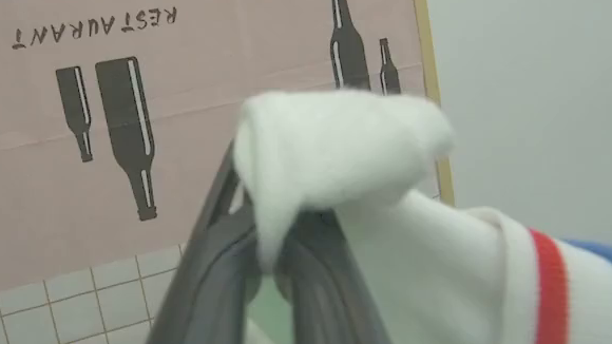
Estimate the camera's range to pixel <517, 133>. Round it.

93 cm

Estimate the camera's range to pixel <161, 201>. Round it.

58 cm

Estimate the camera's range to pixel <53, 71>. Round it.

52 cm

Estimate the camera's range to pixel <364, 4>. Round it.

62 cm

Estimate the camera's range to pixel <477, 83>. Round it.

89 cm

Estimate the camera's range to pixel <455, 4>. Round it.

85 cm

